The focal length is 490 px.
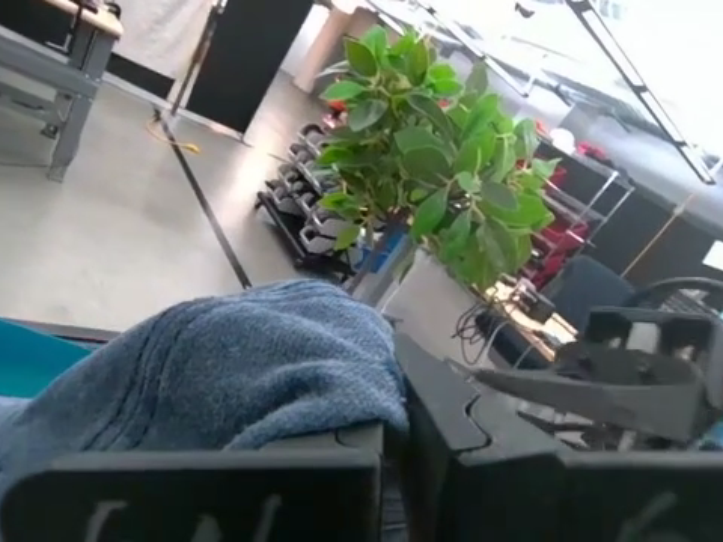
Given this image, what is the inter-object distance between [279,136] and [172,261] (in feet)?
8.804

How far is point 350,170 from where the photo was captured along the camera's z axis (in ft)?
1.356

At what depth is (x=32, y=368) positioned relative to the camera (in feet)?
1.296

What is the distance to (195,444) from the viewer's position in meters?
0.082

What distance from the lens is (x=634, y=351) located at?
20.3 cm

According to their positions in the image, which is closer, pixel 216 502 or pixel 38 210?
pixel 216 502

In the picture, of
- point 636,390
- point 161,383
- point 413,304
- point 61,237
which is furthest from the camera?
point 413,304

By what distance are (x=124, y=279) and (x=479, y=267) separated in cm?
211.3

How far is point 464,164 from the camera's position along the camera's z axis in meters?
0.352

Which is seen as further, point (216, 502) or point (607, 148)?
point (607, 148)

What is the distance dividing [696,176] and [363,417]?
5.380 m

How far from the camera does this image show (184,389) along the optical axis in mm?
86

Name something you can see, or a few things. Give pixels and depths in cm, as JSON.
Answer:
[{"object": "knit blue cloth", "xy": [202, 375], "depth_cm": 8.5}]

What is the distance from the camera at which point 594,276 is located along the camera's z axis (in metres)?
2.961

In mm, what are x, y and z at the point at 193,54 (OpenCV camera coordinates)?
(-1419, -1820, 4043)

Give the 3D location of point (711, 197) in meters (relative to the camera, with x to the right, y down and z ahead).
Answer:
(3.090, -0.645, 4.407)

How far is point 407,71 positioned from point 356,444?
0.352 m

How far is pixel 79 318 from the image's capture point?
5.927 ft
